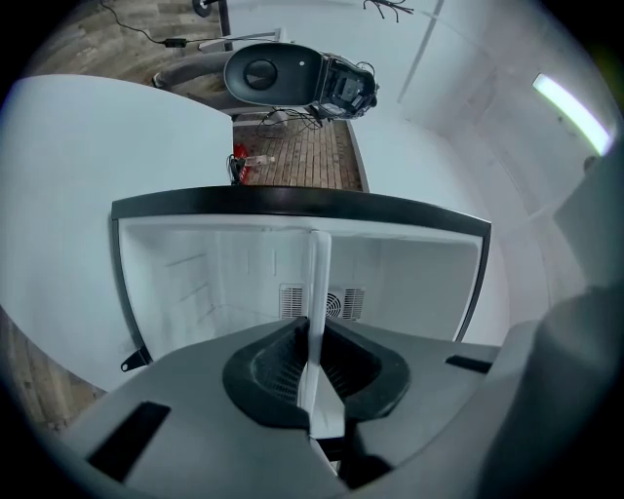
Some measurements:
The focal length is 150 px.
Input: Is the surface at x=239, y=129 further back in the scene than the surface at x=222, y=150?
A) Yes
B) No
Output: A
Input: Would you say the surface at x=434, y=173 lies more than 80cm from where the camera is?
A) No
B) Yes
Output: B
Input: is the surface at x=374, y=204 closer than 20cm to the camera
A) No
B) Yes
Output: B
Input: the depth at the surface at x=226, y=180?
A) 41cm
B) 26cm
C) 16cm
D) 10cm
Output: A
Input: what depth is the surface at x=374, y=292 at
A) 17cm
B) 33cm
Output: B
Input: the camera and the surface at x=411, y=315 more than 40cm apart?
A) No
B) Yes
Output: A
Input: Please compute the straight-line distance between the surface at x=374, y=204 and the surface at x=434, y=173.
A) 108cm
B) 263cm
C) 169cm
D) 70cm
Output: C
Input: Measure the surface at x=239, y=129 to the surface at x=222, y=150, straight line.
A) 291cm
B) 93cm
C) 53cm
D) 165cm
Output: D
